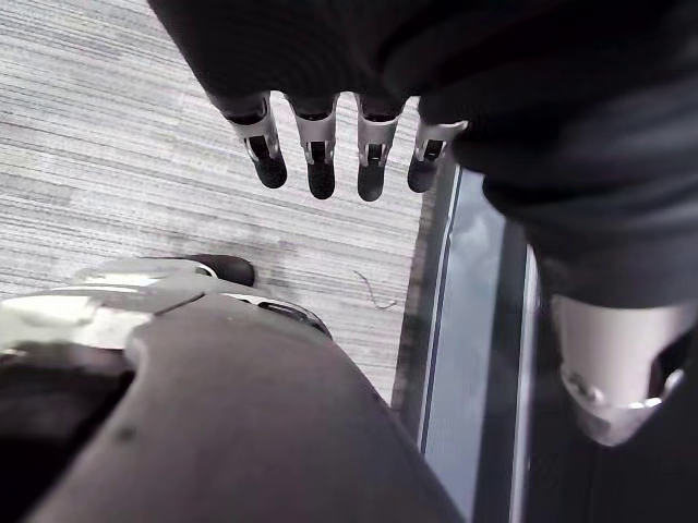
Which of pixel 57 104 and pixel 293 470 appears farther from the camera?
pixel 57 104

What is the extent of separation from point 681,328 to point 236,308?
0.526ft

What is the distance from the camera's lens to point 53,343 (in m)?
0.097

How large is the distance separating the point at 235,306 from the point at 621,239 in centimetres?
16.1

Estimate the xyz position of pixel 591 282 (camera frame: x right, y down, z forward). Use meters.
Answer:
(0.048, 0.002, 0.069)

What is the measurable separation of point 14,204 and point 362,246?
542 mm

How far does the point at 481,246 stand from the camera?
0.553 metres

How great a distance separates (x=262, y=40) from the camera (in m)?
0.069

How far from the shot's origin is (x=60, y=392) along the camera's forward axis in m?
0.080

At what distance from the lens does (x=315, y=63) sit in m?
0.075

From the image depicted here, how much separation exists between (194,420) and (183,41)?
0.085 m

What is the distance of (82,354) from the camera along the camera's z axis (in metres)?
0.094

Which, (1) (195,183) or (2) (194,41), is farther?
(1) (195,183)

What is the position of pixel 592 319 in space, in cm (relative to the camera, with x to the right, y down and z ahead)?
(5.3, 1.1, 7.5)

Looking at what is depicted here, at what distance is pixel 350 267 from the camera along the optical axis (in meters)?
0.624

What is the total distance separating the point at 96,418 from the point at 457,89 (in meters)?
0.103

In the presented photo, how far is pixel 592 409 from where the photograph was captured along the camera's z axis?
0.294 ft

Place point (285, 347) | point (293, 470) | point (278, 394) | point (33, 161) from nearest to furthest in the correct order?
point (293, 470) → point (278, 394) → point (285, 347) → point (33, 161)

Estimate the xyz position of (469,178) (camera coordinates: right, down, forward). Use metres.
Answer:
(0.185, -0.156, 0.557)

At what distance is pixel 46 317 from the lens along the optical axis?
0.114 metres

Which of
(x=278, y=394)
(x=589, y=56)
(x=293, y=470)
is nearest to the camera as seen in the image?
(x=589, y=56)

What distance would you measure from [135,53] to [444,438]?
2.584ft

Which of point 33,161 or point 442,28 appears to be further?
point 33,161
